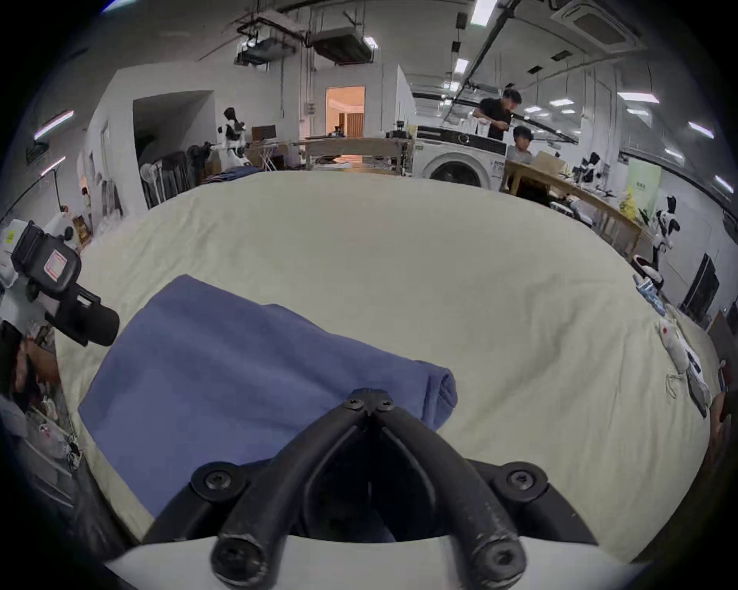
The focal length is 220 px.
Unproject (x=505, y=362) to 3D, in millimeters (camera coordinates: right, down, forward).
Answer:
(111, 55, 150)

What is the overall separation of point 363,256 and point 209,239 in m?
0.271

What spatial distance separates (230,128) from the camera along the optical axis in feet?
7.703

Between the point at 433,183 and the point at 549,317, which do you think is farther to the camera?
the point at 433,183

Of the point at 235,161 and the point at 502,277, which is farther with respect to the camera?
the point at 235,161

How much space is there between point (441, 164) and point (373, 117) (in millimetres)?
5227

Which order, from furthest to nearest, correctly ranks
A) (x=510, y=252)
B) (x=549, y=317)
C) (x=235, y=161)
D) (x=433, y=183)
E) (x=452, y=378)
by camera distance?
1. (x=235, y=161)
2. (x=433, y=183)
3. (x=510, y=252)
4. (x=549, y=317)
5. (x=452, y=378)

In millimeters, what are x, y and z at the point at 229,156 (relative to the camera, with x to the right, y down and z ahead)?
(-2330, -2320, 2687)

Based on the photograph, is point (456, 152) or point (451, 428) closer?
point (451, 428)

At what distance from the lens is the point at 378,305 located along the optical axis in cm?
19.5

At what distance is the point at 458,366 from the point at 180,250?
0.419 meters

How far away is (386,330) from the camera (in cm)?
17.3

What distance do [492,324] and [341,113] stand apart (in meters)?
7.055

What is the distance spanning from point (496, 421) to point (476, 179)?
1471 millimetres

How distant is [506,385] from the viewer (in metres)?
0.134

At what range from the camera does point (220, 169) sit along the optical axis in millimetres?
3502

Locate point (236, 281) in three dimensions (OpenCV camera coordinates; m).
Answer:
(-0.147, -0.015, 0.213)

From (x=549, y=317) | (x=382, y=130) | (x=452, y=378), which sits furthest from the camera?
(x=382, y=130)

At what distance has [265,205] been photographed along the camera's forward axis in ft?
1.415

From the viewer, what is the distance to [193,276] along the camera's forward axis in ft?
0.718

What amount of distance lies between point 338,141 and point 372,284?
4.861 ft

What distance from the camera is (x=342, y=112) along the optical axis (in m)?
4.798

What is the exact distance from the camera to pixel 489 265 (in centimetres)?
26.2
